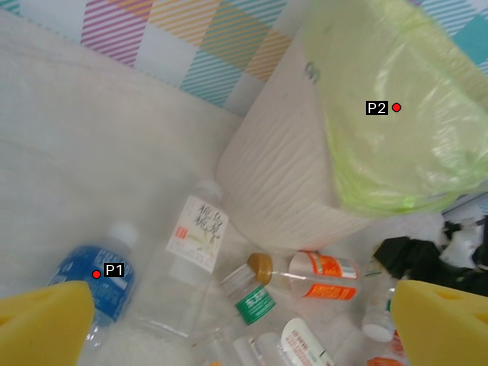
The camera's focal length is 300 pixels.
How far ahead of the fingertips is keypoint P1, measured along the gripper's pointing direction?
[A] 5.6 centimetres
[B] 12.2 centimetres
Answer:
B
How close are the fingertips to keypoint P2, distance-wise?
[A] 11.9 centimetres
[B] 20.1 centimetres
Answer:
B
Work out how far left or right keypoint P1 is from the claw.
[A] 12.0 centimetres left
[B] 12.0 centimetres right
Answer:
A
